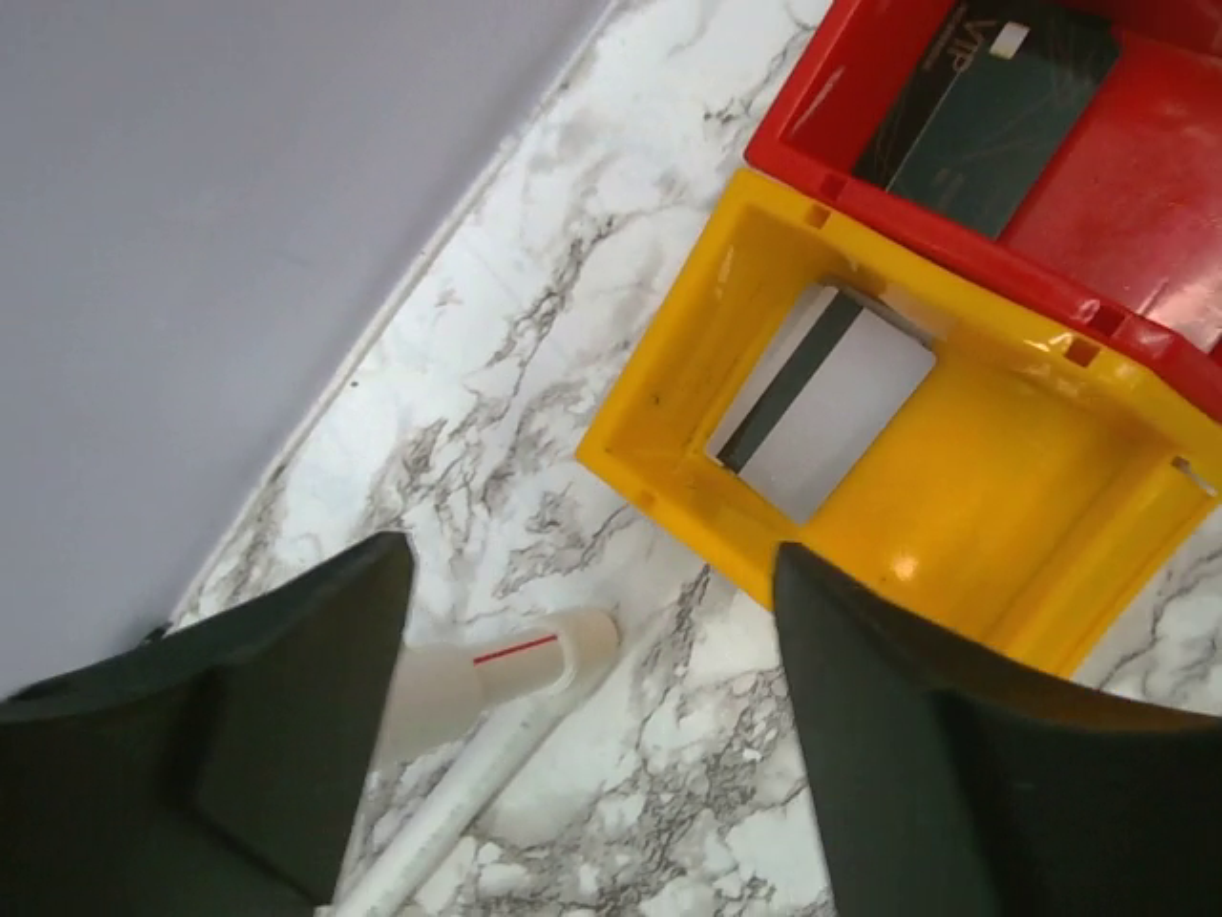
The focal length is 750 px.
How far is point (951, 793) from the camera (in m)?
0.069
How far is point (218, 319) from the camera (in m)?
0.387
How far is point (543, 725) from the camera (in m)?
0.357
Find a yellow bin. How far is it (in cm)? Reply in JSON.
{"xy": [1028, 488], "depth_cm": 27.8}
